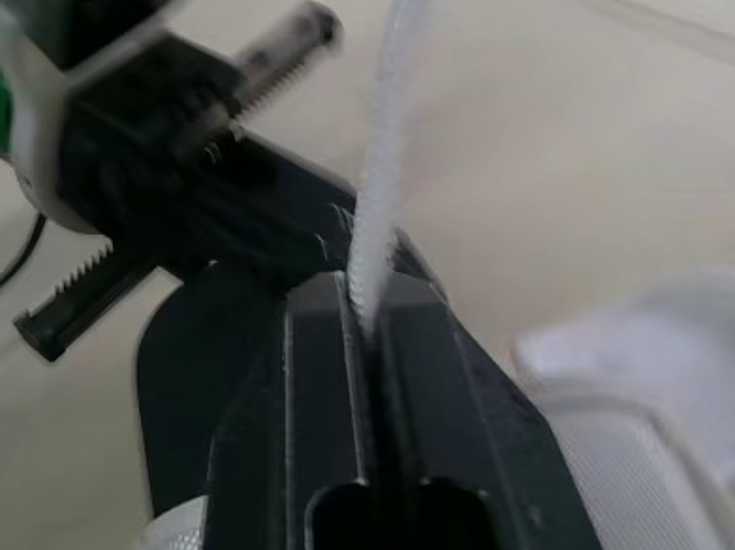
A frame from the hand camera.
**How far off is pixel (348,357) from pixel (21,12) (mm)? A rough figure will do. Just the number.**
119

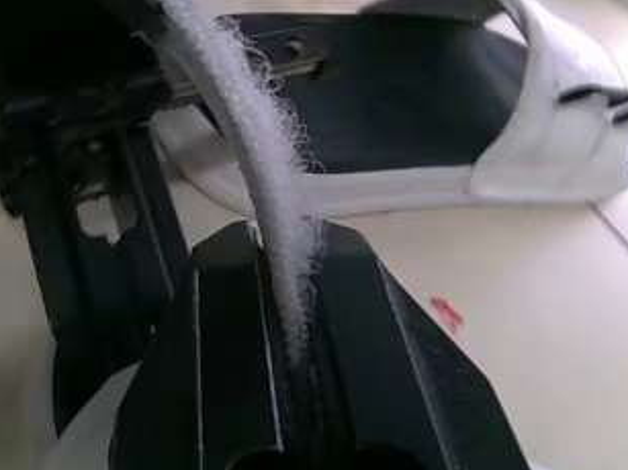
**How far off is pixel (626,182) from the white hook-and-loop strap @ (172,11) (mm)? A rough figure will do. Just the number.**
357

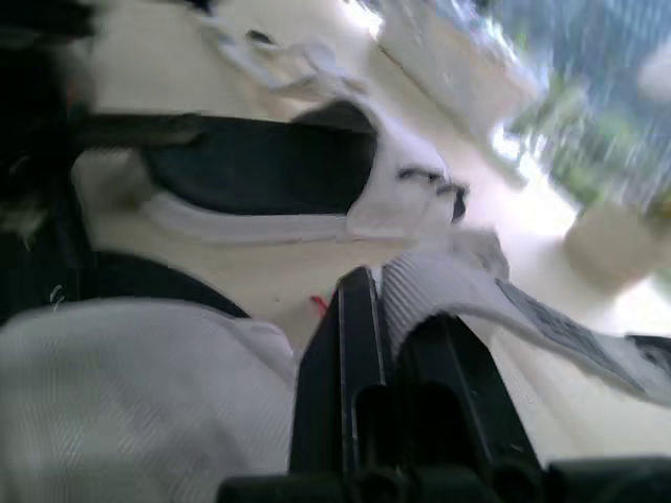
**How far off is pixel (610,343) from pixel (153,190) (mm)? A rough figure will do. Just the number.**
200

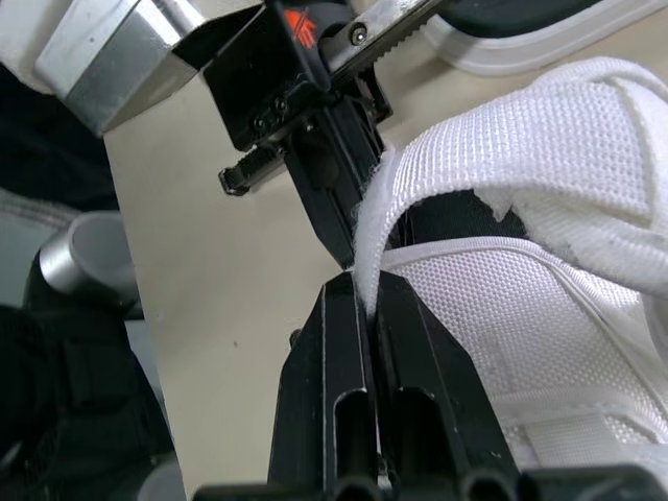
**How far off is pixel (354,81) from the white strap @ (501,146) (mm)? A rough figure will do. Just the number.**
72

